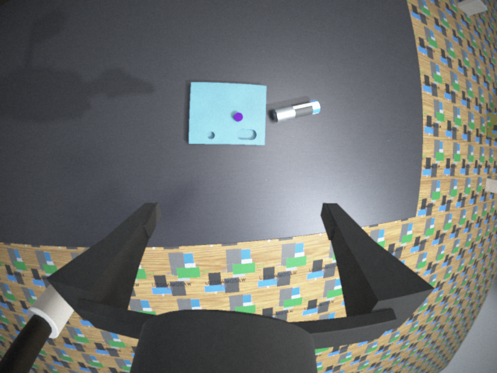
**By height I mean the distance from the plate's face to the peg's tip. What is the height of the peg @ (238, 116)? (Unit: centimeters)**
0.6

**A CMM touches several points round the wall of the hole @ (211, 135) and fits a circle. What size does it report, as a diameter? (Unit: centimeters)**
1.1

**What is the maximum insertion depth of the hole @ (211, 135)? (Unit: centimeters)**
0.7

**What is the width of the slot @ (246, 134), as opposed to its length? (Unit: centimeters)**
1.5

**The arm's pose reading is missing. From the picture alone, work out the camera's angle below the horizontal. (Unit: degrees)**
75

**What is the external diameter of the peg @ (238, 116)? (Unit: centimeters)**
1.3

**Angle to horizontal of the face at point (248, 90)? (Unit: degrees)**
0

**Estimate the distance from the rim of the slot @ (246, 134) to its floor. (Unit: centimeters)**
0.7

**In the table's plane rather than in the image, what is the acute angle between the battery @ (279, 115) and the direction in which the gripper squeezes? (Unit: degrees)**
15

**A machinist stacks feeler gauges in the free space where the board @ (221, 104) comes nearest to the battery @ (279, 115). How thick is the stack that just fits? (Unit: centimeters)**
1.2

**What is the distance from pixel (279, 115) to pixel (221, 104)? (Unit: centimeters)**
8.3

